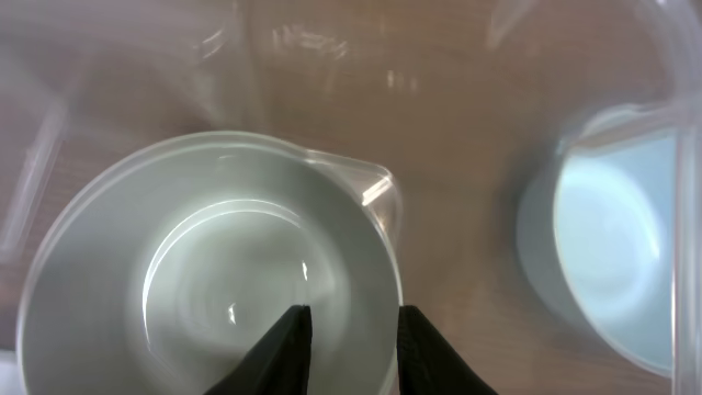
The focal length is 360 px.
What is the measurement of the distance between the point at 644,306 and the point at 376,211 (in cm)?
16.8

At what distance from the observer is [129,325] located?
5.44 inches

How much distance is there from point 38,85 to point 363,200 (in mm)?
173

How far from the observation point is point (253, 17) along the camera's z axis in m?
0.20

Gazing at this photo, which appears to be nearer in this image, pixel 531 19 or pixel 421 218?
pixel 421 218

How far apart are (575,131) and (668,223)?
0.265 feet

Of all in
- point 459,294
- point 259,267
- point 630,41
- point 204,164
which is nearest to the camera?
point 204,164

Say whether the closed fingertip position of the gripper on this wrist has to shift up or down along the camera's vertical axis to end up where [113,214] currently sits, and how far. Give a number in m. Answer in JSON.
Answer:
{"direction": "up", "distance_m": 0.028}

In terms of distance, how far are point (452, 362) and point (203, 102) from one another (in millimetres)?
175

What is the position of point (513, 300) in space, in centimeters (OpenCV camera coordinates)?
(9.1, 5.7, 19.4)

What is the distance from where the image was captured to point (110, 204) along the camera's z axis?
124 mm

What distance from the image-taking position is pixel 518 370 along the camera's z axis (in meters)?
0.19

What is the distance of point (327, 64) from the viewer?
0.663 ft

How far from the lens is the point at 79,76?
0.588 feet

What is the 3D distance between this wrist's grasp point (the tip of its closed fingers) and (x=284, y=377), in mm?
28

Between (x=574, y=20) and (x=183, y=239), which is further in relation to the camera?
(x=574, y=20)

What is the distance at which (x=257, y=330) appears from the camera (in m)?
0.16

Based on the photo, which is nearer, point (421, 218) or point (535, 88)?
point (421, 218)

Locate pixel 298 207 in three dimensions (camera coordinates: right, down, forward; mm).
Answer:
(-21, 5, 154)

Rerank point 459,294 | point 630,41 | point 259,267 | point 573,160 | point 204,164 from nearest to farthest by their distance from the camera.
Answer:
point 204,164 → point 259,267 → point 459,294 → point 573,160 → point 630,41

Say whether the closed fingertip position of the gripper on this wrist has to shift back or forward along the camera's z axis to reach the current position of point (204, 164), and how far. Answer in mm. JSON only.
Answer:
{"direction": "forward", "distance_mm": 38}

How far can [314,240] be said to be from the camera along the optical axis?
15.6 centimetres

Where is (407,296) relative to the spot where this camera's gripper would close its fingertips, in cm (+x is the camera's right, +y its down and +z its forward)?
(3.1, 1.8, 9.1)

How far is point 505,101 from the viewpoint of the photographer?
215 millimetres

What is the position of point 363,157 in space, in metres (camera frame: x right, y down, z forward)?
(0.009, -0.021, 0.195)

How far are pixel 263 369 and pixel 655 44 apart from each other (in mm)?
318

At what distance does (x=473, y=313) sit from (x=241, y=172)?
0.14 meters
